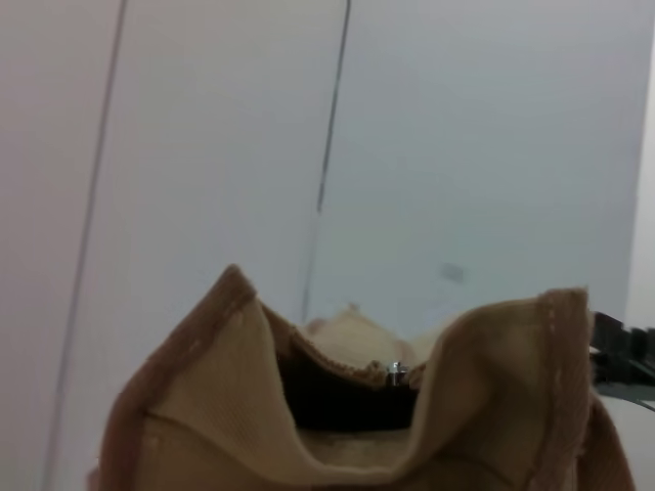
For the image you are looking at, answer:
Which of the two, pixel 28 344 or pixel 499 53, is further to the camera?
pixel 499 53

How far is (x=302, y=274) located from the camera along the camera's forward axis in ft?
2.75

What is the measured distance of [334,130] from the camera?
0.87 m

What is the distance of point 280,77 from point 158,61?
0.701 ft

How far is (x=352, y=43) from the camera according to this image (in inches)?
34.88

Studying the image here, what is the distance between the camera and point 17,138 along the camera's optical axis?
45.1 cm

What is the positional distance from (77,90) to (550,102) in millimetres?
543

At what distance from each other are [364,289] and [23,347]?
1.468 feet

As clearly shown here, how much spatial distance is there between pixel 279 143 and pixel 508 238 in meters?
0.30

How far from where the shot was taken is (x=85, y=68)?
0.50m

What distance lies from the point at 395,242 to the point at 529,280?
0.17 meters

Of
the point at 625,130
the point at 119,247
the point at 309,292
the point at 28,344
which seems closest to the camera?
the point at 28,344

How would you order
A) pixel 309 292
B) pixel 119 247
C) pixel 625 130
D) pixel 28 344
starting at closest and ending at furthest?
pixel 28 344, pixel 119 247, pixel 625 130, pixel 309 292

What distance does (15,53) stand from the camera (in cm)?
44.5

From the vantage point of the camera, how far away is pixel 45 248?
0.48 meters

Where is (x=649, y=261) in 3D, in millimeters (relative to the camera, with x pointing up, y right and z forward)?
(-30, 748, 1434)

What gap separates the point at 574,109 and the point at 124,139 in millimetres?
520

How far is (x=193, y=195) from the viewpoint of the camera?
0.63 metres

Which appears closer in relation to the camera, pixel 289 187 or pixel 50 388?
pixel 50 388

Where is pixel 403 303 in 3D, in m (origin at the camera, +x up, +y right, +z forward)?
(-0.071, 0.106, 0.796)

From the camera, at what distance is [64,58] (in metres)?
0.48

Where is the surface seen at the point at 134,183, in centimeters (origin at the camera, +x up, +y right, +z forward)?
(5.7, -16.5, 55.4)

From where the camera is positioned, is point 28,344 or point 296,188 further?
point 296,188
